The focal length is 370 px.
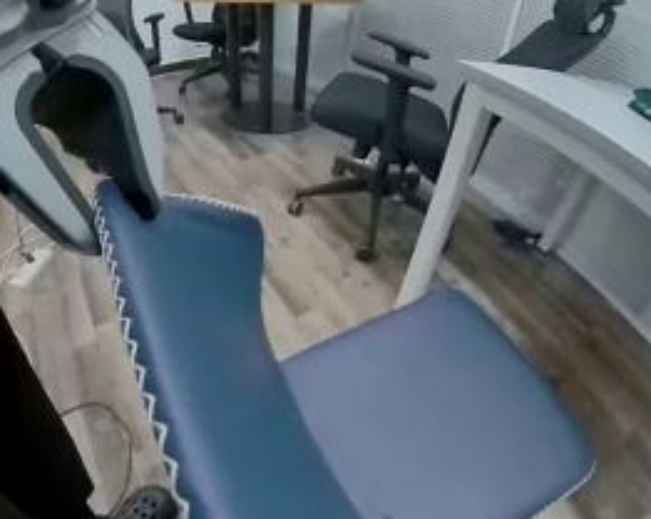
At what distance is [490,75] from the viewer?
0.716 metres

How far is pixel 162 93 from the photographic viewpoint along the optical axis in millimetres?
2603

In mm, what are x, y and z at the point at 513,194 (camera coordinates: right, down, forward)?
(904, -338, 1805)

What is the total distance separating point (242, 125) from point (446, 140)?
1319 mm

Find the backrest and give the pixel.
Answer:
(207, 396)

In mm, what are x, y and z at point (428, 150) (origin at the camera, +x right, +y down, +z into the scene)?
(333, -358, 1240)

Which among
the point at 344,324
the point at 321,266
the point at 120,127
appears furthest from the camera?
the point at 321,266

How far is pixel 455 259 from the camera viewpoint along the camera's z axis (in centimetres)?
150.9

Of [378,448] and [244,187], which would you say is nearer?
[378,448]

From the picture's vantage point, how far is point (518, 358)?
0.617m

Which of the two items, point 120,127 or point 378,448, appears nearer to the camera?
point 120,127

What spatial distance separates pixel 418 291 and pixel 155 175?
1.026 m

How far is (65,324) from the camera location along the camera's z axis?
101.2cm

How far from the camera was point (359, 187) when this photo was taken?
5.322ft

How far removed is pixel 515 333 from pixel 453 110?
899 millimetres

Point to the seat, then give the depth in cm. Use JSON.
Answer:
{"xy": [436, 423], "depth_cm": 50.8}

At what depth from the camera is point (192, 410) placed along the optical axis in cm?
11.4

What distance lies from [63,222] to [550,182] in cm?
188.4

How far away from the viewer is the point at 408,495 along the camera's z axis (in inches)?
16.56
